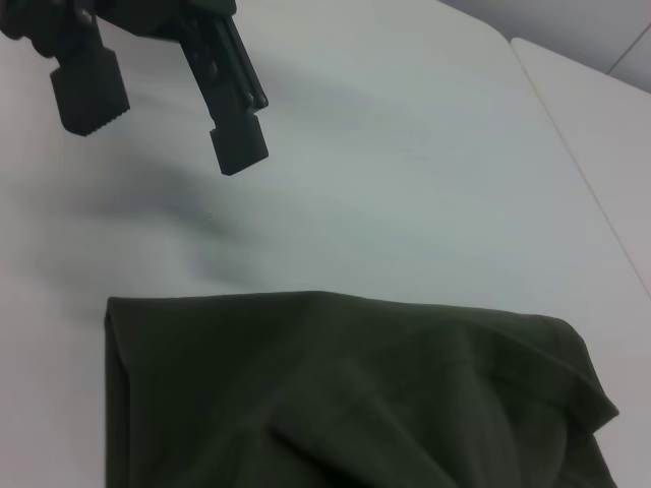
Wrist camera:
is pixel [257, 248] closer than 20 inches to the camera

yes

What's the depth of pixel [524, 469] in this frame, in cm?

27.8 centimetres

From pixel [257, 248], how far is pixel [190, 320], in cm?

7.4 centimetres

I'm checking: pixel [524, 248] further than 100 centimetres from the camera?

no

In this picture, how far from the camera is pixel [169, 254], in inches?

11.7 inches

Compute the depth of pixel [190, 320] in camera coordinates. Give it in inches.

10.4 inches

